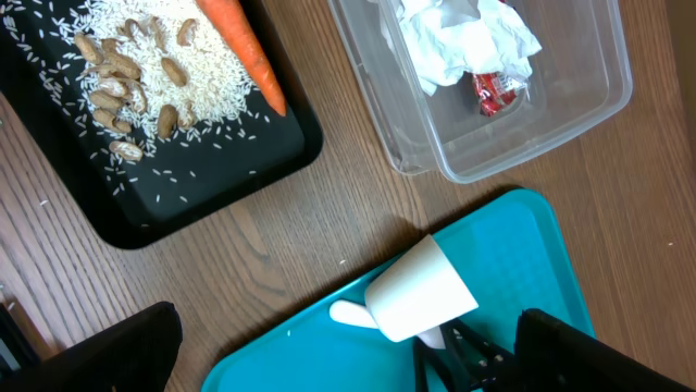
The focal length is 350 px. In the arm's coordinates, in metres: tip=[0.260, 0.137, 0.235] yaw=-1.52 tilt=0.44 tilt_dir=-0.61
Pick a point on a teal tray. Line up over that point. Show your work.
Teal tray: pixel (320, 355)
Going straight down, the gripper lands at: (274, 205)
Error right in the image ≈ 0.042 m
Error up in the image ≈ -0.155 m
Image right, in the arm's axes = (cos(yaw), sin(yaw)) = (cos(-1.52), sin(-1.52)) = (0.051, -0.999)
Image up, in the arm's axes = (-sin(yaw), cos(yaw)) = (0.999, 0.051)
Move = error right · image right + error up · image up = 0.042 · (0.051, -0.999) + (-0.155) · (0.999, 0.051) = (-0.153, -0.050) m
New position = tip + move = (0.260, 0.137) + (-0.153, -0.050) = (0.107, 0.087) m
Length of the move = √((-0.153)² + (-0.050)²) = 0.161 m
Already lined up (within 0.02 m)? 0.161 ≥ 0.02, so no
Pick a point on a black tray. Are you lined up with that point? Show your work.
Black tray: pixel (237, 169)
Going straight down, the gripper lands at: (274, 205)
Error right in the image ≈ -0.032 m
Error up in the image ≈ 0.034 m
Image right, in the arm's axes = (cos(yaw), sin(yaw)) = (cos(-1.52), sin(-1.52)) = (0.051, -0.999)
Image up, in the arm's axes = (-sin(yaw), cos(yaw)) = (0.999, 0.051)
Move = error right · image right + error up · image up = -0.032 · (0.051, -0.999) + 0.034 · (0.999, 0.051) = (0.032, 0.034) m
New position = tip + move = (0.260, 0.137) + (0.032, 0.034) = (0.292, 0.171) m
Length of the move = √(0.032² + 0.034²) = 0.047 m
Lined up (within 0.02 m)? 0.047 ≥ 0.02, so no
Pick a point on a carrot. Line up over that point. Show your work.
Carrot: pixel (223, 17)
Going straight down, the gripper lands at: (274, 205)
Error right in the image ≈ -0.039 m
Error up in the image ≈ 0.151 m
Image right, in the arm's axes = (cos(yaw), sin(yaw)) = (cos(-1.52), sin(-1.52)) = (0.051, -0.999)
Image up, in the arm's axes = (-sin(yaw), cos(yaw)) = (0.999, 0.051)
Move = error right · image right + error up · image up = -0.039 · (0.051, -0.999) + 0.151 · (0.999, 0.051) = (0.149, 0.047) m
New position = tip + move = (0.260, 0.137) + (0.149, 0.047) = (0.409, 0.184) m
Length of the move = √(0.149² + 0.047²) = 0.156 m
Already lined up (within 0.02 m)? 0.156 ≥ 0.02, so no
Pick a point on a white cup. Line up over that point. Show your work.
White cup: pixel (419, 297)
Going straight down, the gripper lands at: (274, 205)
Error right in the image ≈ 0.117 m
Error up in the image ≈ -0.077 m
Image right, in the arm's axes = (cos(yaw), sin(yaw)) = (cos(-1.52), sin(-1.52)) = (0.051, -0.999)
Image up, in the arm's axes = (-sin(yaw), cos(yaw)) = (0.999, 0.051)
Move = error right · image right + error up · image up = 0.117 · (0.051, -0.999) + (-0.077) · (0.999, 0.051) = (-0.071, -0.121) m
New position = tip + move = (0.260, 0.137) + (-0.071, -0.121) = (0.189, 0.016) m
Length of the move = √((-0.071)² + (-0.121)²) = 0.140 m
Already lined up (within 0.02 m)? 0.140 ≥ 0.02, so no
